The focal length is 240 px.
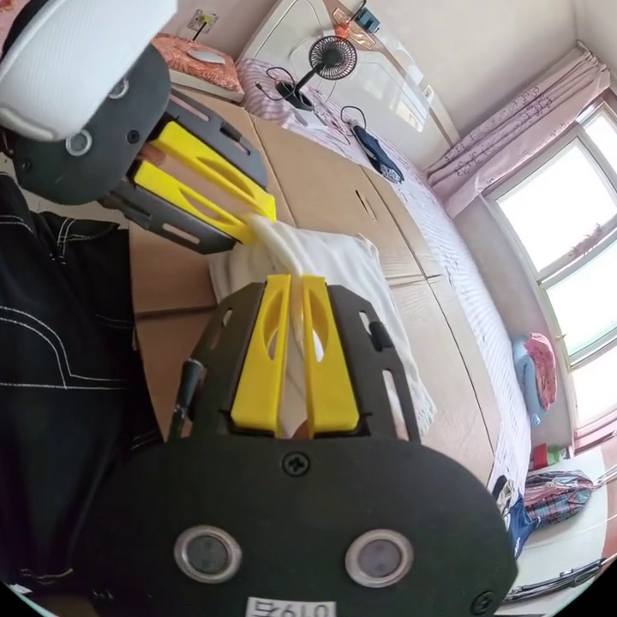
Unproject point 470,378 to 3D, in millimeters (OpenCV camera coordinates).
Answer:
(704, 321, 905)

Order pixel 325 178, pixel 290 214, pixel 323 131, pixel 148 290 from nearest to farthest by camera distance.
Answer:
pixel 148 290, pixel 290 214, pixel 325 178, pixel 323 131

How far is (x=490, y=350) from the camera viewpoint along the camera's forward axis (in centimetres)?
143.9

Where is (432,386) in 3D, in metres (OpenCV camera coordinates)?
(0.371, 0.240, 0.661)

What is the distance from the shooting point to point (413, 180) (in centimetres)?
203.3

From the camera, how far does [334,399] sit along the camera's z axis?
6.8 centimetres

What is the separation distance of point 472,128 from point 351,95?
215.0cm

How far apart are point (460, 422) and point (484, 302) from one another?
1.779 metres

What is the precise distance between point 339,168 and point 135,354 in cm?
99.1

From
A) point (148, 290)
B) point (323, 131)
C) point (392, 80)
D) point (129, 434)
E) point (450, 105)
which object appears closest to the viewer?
point (129, 434)

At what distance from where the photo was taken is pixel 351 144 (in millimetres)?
1281

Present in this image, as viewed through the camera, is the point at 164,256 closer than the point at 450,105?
Yes

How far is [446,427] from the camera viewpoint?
634 mm

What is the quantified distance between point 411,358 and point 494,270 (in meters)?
3.064

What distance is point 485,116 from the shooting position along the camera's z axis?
202.3cm

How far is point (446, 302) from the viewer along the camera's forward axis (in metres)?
1.048

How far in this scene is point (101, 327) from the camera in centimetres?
23.7

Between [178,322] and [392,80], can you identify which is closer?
[178,322]

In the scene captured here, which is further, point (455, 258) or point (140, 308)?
point (455, 258)

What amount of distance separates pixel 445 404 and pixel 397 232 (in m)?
0.714

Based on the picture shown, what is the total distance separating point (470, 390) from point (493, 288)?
8.150ft

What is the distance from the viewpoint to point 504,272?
8.152ft

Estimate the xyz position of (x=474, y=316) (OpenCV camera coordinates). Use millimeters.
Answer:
(1157, 87, 1469)
